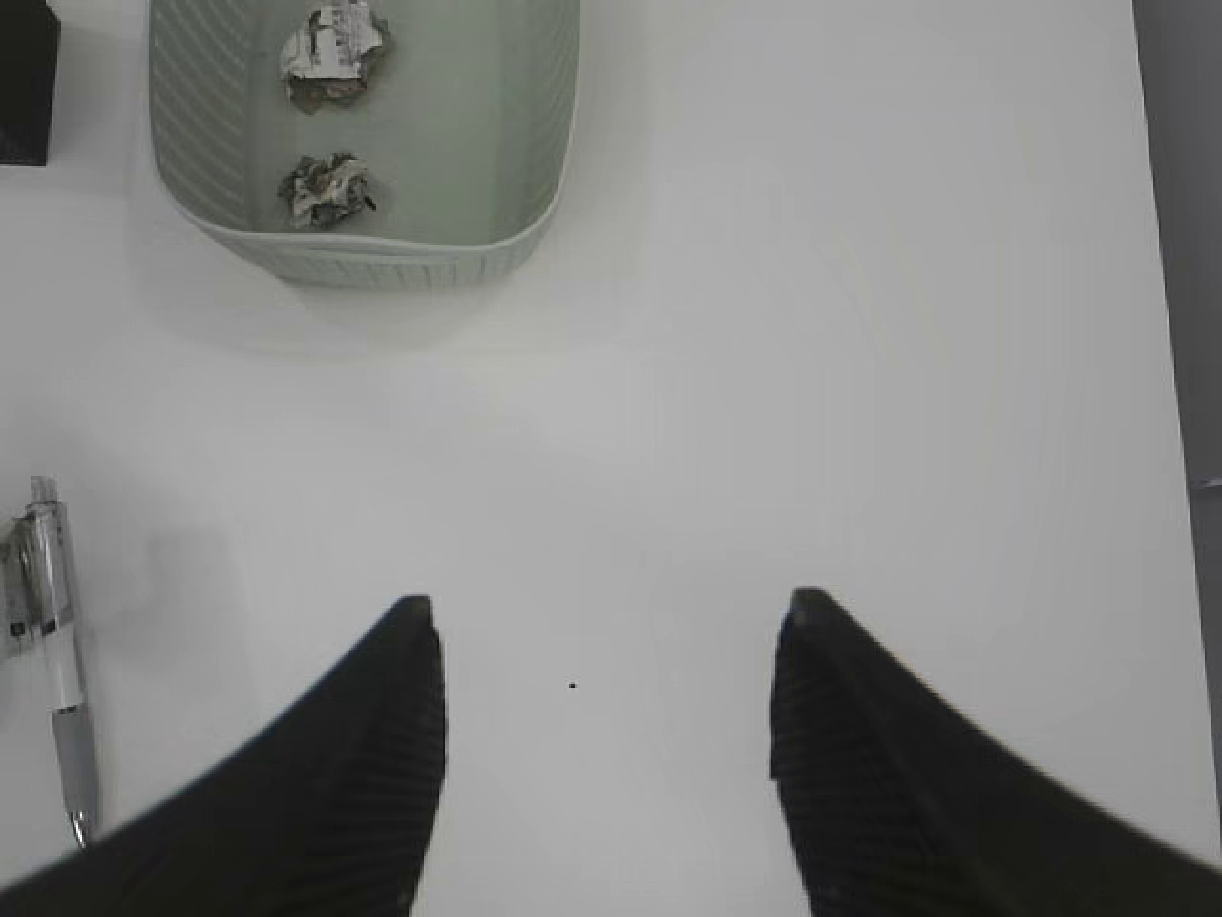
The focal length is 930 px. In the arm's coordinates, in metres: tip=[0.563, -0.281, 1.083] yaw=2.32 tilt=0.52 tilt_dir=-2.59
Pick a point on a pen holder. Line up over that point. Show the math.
Pen holder: pixel (31, 27)
Going straight down, the gripper lands at: (519, 537)
Offset right in the image ≈ -0.210 m
Offset up in the image ≈ 0.221 m
Image right, in the arm's axes = (cos(yaw), sin(yaw)) = (cos(2.32), sin(2.32)) = (-0.681, 0.732)
Image up, in the arm's axes = (-sin(yaw), cos(yaw)) = (-0.732, -0.681)
Move = offset right * image right + offset up * image up = -0.210 * (-0.681, 0.732) + 0.221 * (-0.732, -0.681) = (-0.019, -0.304) m
New position = tip + move = (0.563, -0.281) + (-0.019, -0.304) = (0.544, -0.585) m
Distance to move = sqrt((-0.019)^2 + (-0.304)^2) = 0.305 m
Lined up already (within 0.02 m)? 0.305 >= 0.02, so no
